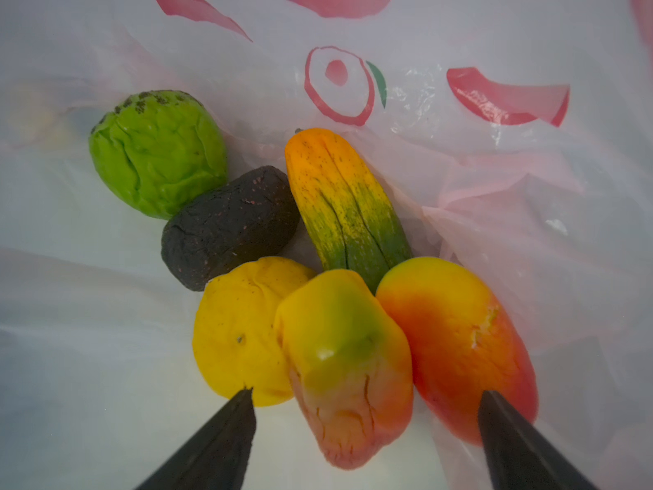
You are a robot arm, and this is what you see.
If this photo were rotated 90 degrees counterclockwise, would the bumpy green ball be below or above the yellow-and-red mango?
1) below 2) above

1)

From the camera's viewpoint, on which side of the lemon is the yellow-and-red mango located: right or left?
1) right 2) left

1)

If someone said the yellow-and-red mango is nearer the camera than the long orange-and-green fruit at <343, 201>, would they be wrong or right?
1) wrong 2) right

2)

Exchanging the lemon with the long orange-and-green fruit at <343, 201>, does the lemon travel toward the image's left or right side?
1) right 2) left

1)

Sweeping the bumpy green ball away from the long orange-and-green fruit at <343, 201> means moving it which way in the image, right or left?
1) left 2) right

1)

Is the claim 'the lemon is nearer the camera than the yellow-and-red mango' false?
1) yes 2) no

1)

